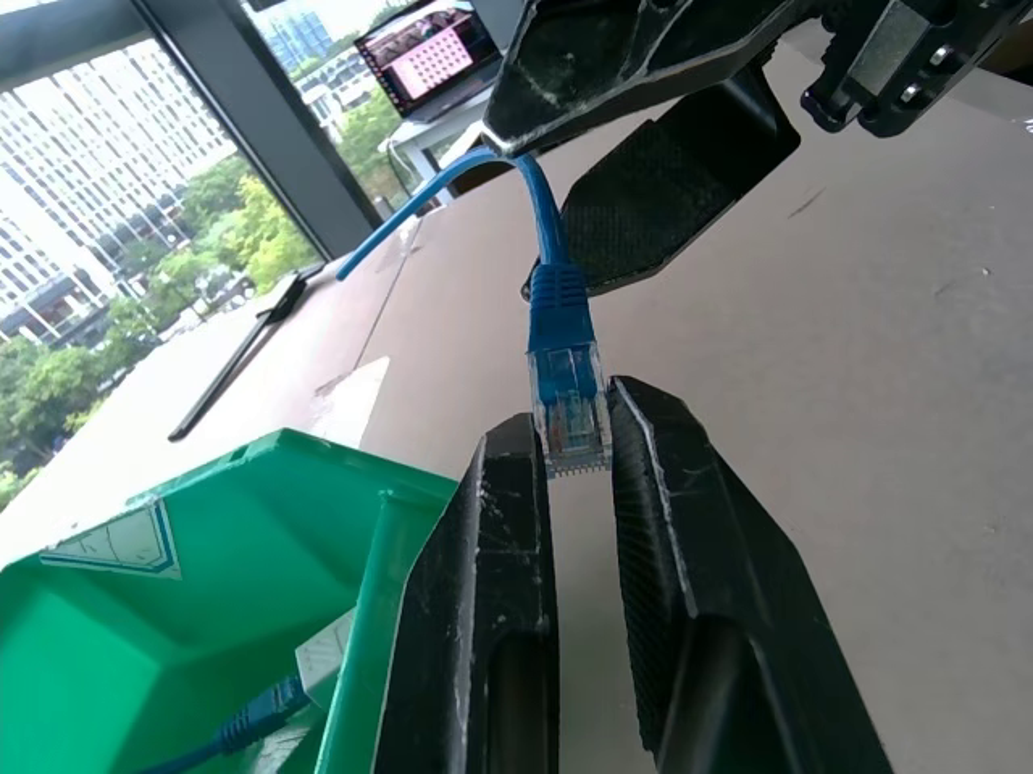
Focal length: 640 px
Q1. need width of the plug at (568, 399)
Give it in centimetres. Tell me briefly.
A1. Close to 1.1 centimetres.

